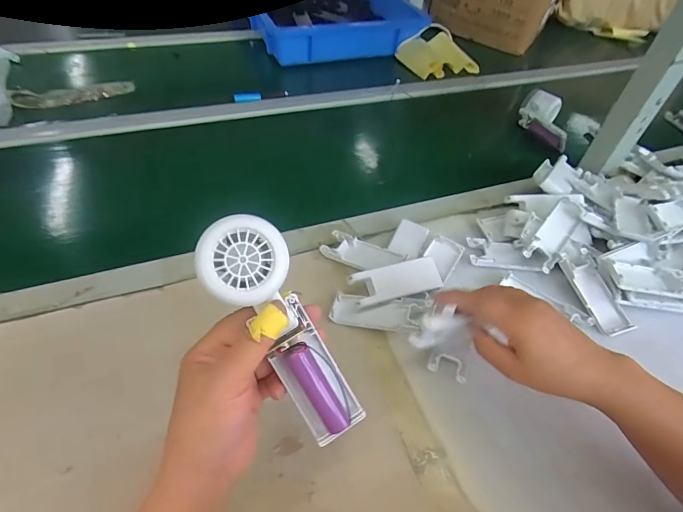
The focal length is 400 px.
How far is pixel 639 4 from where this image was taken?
40.95 inches

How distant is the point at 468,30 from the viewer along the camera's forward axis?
3.334ft

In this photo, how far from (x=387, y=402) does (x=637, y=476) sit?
0.726ft

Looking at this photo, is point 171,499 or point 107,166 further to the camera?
point 107,166

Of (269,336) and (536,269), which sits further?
(536,269)

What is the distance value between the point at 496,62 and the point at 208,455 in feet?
3.734

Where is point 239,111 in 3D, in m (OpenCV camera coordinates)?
(-0.193, -0.272, 0.745)

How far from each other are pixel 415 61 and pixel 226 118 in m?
0.433

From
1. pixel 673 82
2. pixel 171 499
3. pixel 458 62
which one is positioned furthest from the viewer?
pixel 458 62

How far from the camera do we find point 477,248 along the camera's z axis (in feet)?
1.677

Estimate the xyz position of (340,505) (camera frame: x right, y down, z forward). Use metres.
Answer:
(-0.001, 0.204, 0.324)

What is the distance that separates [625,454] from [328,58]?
2.749 ft

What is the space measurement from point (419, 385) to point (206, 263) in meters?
0.251

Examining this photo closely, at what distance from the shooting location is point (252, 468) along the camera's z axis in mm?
329

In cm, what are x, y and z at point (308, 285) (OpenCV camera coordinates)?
(-3.9, 3.5, 46.5)

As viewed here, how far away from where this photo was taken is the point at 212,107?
0.735 metres

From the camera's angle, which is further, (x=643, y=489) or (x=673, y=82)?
(x=673, y=82)

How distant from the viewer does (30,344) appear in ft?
1.290

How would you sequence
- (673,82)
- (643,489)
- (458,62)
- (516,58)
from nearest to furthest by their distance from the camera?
(643,489), (673,82), (458,62), (516,58)

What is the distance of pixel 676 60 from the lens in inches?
19.44

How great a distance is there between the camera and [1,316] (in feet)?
1.324

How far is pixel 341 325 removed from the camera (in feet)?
1.396

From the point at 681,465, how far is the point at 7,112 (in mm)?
958
